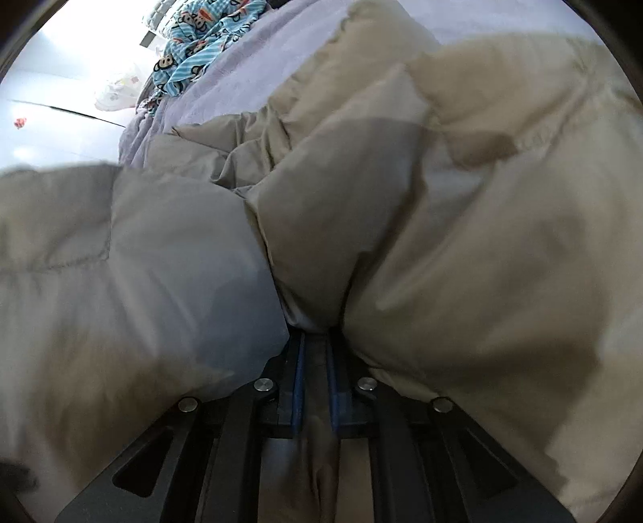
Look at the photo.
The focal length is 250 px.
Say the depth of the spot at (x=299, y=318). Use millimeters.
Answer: 105 mm, roughly.
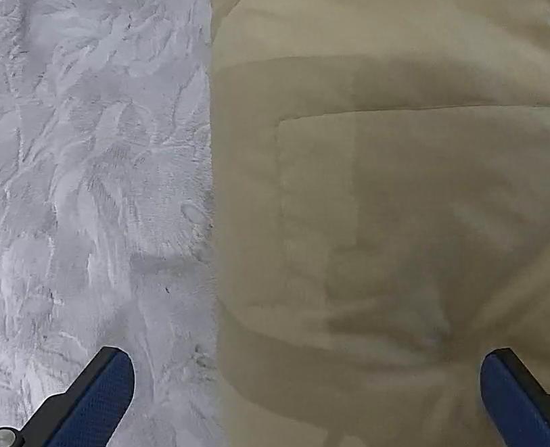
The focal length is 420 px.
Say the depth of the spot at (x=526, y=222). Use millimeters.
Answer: 115 mm, roughly.
